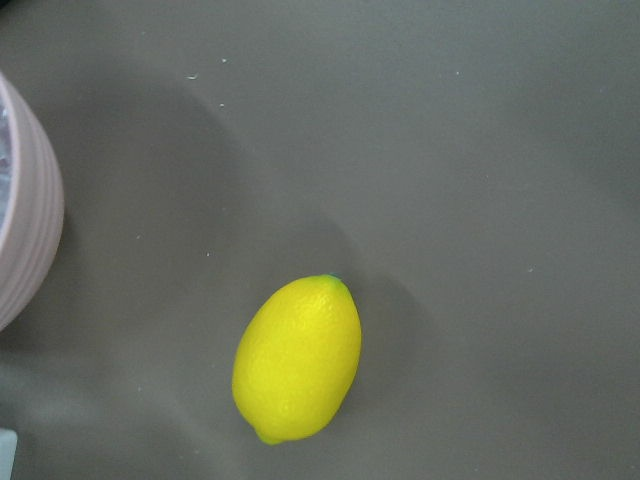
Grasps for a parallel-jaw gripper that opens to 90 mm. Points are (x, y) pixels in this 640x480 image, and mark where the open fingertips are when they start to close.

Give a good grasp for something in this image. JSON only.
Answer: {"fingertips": [[261, 286], [343, 432]]}

